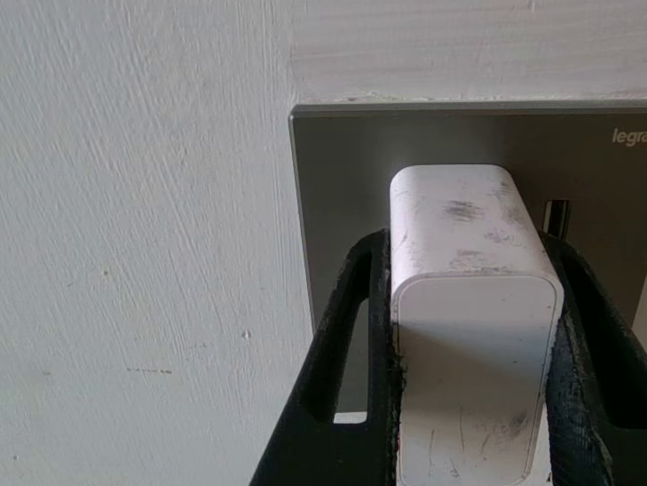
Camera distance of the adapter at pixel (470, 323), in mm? Around 97 millimetres.
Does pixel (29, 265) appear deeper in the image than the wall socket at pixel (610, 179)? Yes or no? Yes.
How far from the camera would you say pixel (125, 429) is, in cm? It's 19.0 centimetres away.
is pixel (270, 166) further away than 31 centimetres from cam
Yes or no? No.
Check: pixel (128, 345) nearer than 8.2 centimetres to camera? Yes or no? No.
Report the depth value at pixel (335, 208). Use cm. 13.5 centimetres, roughly.
